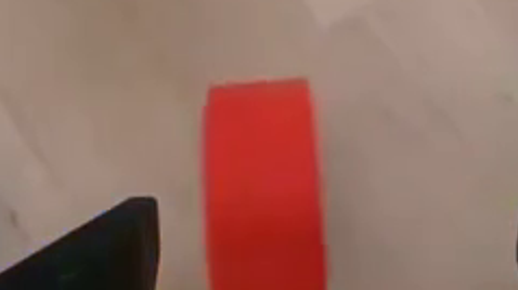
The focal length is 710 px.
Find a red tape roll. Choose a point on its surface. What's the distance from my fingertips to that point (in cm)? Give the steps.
Where the fingertips would meet: at (349, 235), depth: about 10.9 cm
Red tape roll: at (261, 211), depth: about 14.3 cm
Ahead = object depth - fingertip depth = 14.3 - 10.9 = 3.4 cm
Right of the fingertips: about -1.5 cm
Down from the fingertips: about 0.1 cm
Distance = sqrt(ahead^2 + right^2 + down^2) = sqrt(3.4^2 + (-1.5)^2 + 0.1^2) = 3.7 cm
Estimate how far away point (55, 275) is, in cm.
7.7
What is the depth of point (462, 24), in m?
0.216
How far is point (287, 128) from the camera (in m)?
0.149
